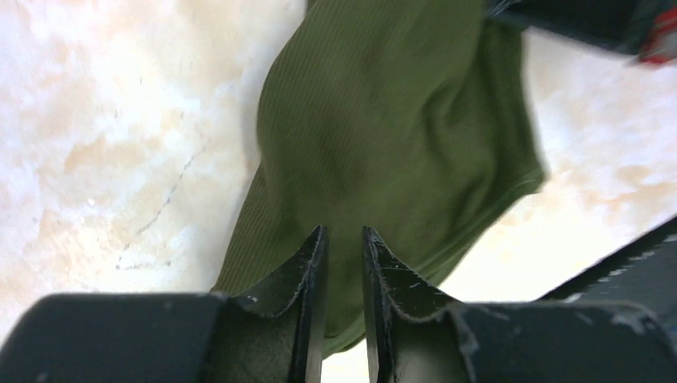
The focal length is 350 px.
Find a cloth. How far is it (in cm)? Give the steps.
Pixel: (393, 128)
Edge pixels: (261, 93), (486, 228)
Apparent size = √((486 - 261)² + (228 - 93)²) = 262 px
Actual size ≈ 14.1 cm
Distance = focal length · actual size / apparent size = 350 · 14.1 / 262 = 18.8 cm
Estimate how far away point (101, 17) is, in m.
0.148
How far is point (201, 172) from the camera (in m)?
0.163
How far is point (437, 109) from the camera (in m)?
0.182
